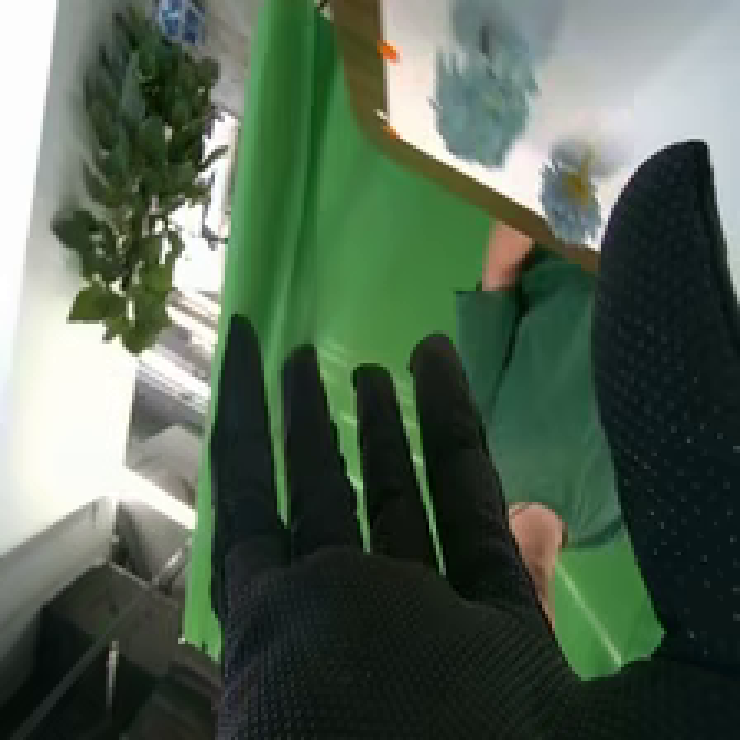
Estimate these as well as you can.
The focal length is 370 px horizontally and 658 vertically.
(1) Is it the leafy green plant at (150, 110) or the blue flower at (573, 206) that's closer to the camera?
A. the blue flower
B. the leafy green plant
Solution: A
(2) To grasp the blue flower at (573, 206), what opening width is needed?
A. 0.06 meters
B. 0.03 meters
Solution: B
